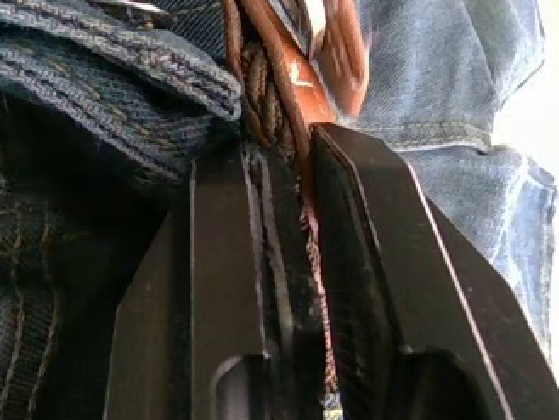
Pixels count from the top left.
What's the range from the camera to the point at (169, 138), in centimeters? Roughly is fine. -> 9 cm
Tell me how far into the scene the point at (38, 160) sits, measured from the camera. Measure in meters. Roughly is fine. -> 0.09 m
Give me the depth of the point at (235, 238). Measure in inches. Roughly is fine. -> 3 in
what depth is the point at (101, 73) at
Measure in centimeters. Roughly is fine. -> 8 cm
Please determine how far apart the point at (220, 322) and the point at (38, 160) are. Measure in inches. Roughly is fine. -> 2 in
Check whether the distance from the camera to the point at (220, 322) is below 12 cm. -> Yes
